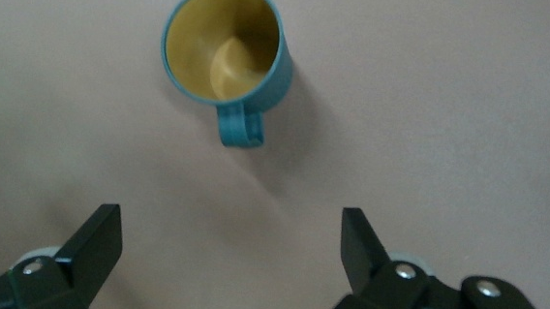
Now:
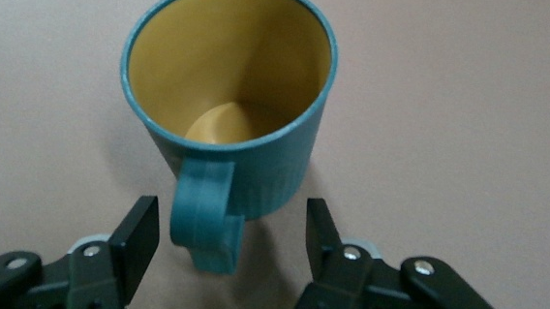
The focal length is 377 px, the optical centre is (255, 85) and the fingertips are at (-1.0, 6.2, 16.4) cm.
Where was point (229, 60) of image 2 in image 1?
[221, 19]
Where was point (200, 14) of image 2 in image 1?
[195, 10]
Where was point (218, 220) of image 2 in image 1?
[243, 133]
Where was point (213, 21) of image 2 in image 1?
[203, 9]
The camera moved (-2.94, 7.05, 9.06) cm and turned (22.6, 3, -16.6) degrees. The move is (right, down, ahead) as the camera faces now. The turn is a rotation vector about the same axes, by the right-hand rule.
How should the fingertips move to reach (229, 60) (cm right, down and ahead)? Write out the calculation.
Same point in image 1: (221, 19)
Lens distortion: small
With the camera's turn undone = (221, 19) rotated by (-22.6, -3, 16.6) degrees = (200, 158)
Shift in y = 158 - 60 = 98 px
Pixels from centre = 158 - 85 = 73 px
Depth = (focal length * move down - pixels from centre * move ahead) / shift = (377 * 7.05 - 73 * 9.06) / 98 = (2657.85 - 661.38) / 98 = 1996.47 / 98 = 20.4 cm
Right of the camera = (x - centre x) * depth / focal length = (229 - 255) * 20.4 / 377 = -1.4 cm
Down from the camera = (y - centre y) * depth / focal length = (60 - 85) * 20.4 / 377 = -1.4 cm
From the fingertips = (right, down, depth) - fingertips = (-1.4, -1.4, 20.4) - (-1.0, 6.2, 16.4) = (-0.4, -7.6, 4.0) cm
Would closing now pinch that exact spot? no
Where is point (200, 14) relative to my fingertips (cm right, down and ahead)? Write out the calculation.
Same point in image 1: (195, 10)
Lens distortion: small
With the camera's turn undone = (195, 10) rotated by (-22.6, -3, 16.6) degrees = (178, 141)
Shift in y = 141 - 14 = 127 px
Pixels from centre = 141 - 85 = 56 px
Depth = (focal length * move down - pixels from centre * move ahead) / shift = (377 * 7.05 - 56 * 9.06) / 127 = (2657.85 - 507.36) / 127 = 2150.49 / 127 = 16.9 cm
Right of the camera = (x - centre x) * depth / focal length = (200 - 255) * 16.9 / 377 = -2.5 cm
Down from the camera = (y - centre y) * depth / focal length = (14 - 85) * 16.9 / 377 = -3.2 cm
From the fingertips = (right, down, depth) - fingertips = (-2.5, -3.2, 16.9) - (-1.0, 6.2, 16.4) = (-1.5, -9.4, 0.5) cm
Would closing now pinch that exact spot? no
